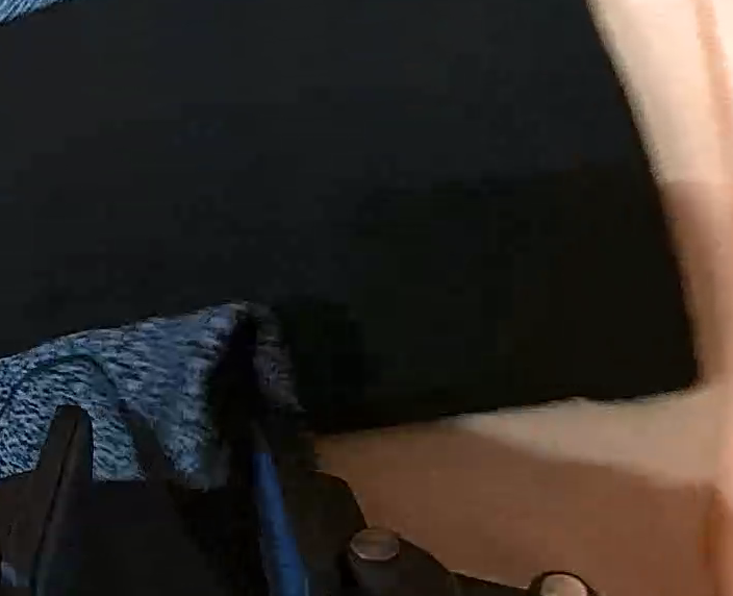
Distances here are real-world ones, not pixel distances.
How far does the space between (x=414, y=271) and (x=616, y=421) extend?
58 millimetres

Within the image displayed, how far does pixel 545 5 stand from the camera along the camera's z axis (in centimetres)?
13.8

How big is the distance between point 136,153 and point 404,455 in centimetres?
10.0

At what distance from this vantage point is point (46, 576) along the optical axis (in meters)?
0.070

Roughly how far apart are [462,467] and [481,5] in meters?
0.106

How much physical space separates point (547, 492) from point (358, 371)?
53mm

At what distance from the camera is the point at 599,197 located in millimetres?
136

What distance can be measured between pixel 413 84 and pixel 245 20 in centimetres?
4.7

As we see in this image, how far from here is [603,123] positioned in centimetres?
13.6

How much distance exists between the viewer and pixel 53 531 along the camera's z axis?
77 millimetres

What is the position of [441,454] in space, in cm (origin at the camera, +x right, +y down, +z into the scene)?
(1.8, 3.5, 14.4)

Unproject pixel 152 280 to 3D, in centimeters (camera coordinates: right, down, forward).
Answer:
(-5.3, -0.4, 15.3)

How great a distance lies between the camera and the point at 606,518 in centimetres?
13.6

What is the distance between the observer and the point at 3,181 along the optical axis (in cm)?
16.2

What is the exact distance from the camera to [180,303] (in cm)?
15.2

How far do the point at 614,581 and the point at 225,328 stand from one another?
11.0 centimetres

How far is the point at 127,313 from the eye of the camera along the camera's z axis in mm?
154

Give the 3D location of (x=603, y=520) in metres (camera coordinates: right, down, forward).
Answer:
(0.058, 0.050, 0.136)
